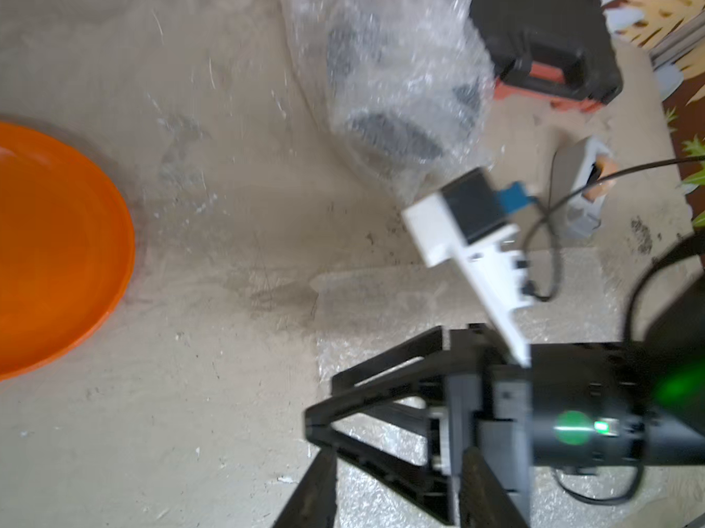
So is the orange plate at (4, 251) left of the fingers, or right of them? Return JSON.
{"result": "left"}
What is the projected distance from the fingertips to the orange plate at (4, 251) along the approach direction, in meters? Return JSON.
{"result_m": 0.136}
